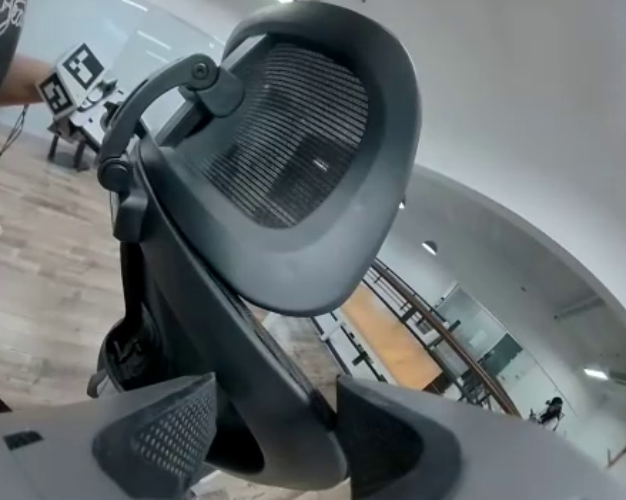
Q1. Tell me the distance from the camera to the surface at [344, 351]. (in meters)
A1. approximately 2.18 m

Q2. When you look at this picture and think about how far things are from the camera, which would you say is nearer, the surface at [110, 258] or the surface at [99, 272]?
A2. the surface at [99, 272]

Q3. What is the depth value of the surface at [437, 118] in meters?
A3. approximately 2.39 m

